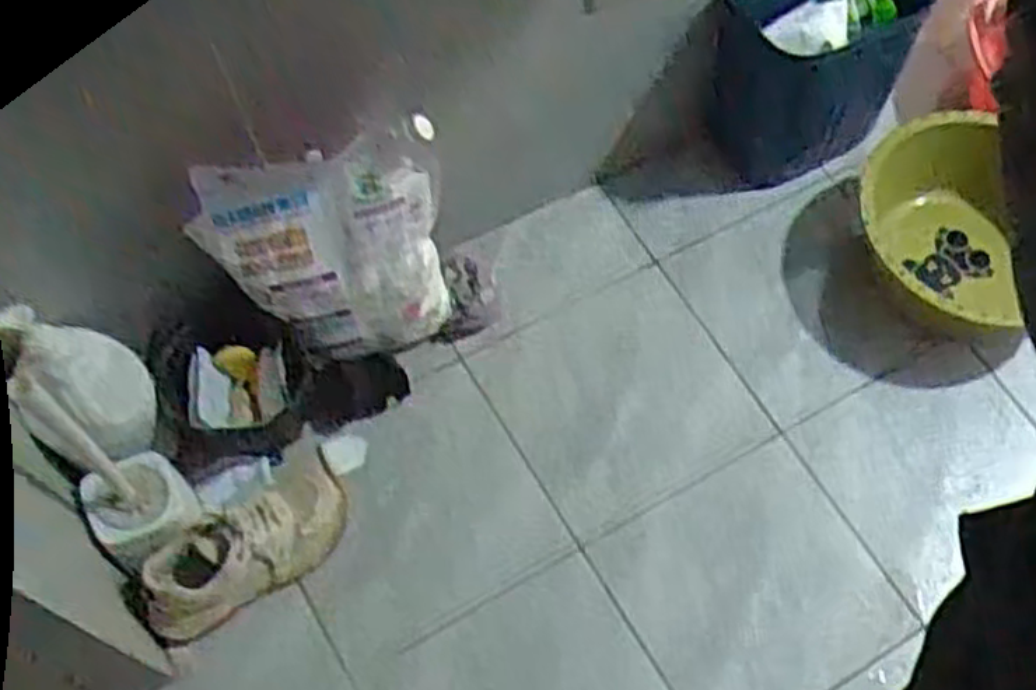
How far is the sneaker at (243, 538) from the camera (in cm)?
115.2
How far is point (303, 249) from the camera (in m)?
1.093
